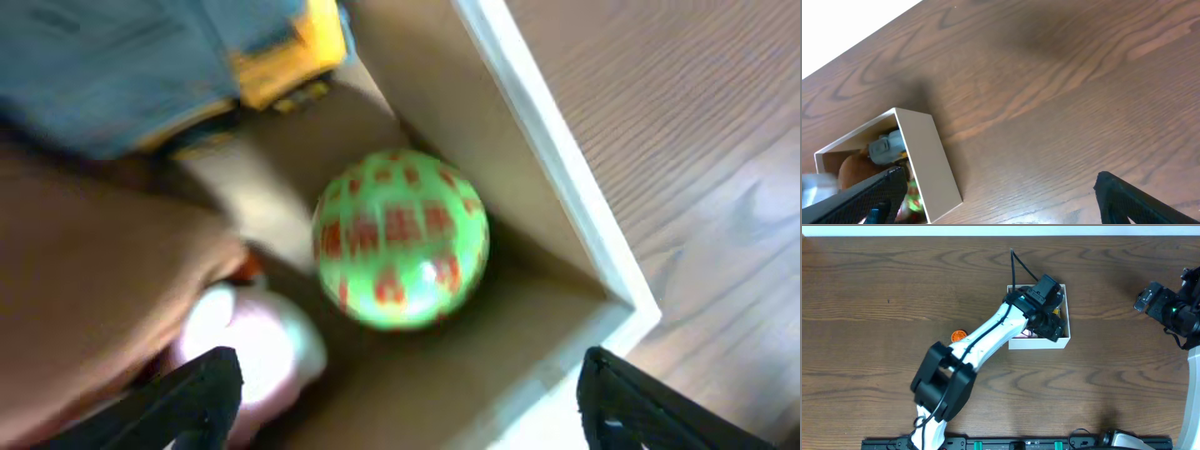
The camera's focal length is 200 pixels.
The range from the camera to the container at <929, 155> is 345 millimetres.
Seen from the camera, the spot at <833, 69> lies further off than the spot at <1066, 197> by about 189 millimetres.
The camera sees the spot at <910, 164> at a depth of 362 millimetres.
